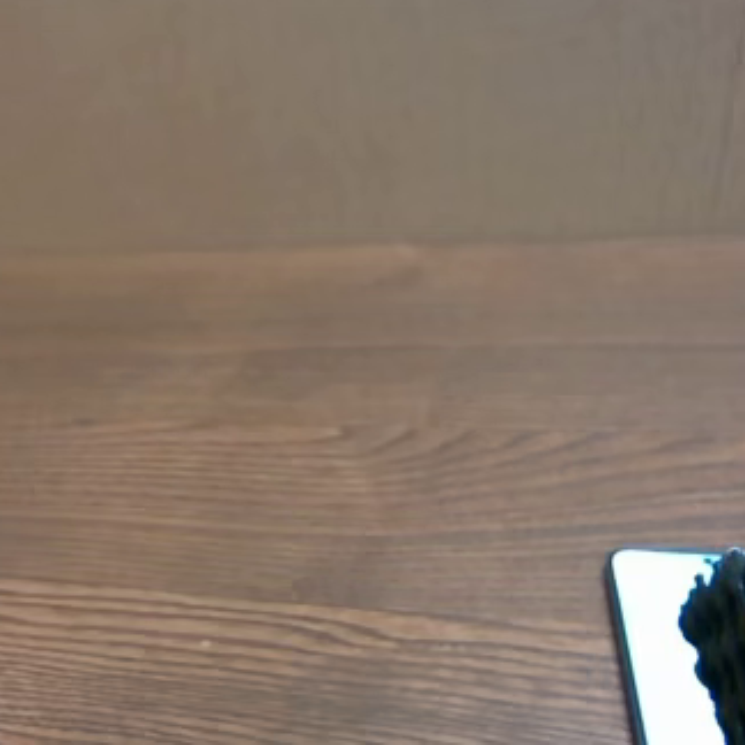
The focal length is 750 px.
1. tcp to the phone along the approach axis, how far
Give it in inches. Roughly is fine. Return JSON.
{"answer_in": 6}
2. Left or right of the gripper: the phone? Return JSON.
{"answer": "right"}
